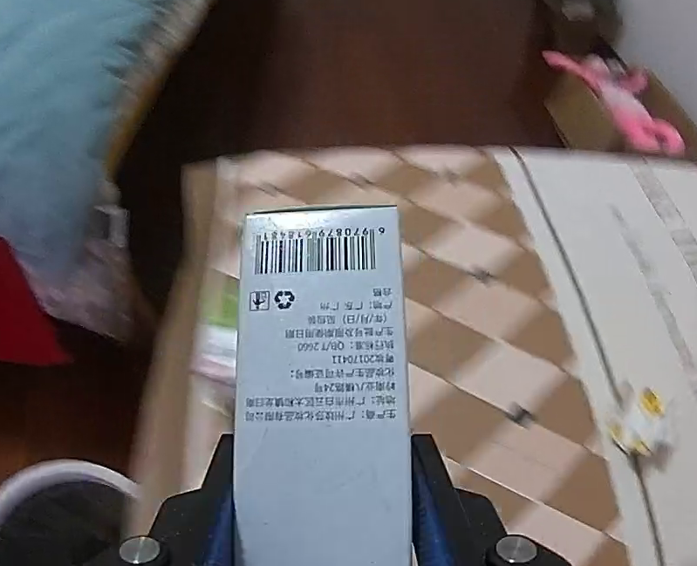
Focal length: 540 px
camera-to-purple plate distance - Not in the image.
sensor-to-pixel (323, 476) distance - 9.4 cm.
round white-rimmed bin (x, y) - (42, 528)
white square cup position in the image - White square cup not visible.
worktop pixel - (495, 276)
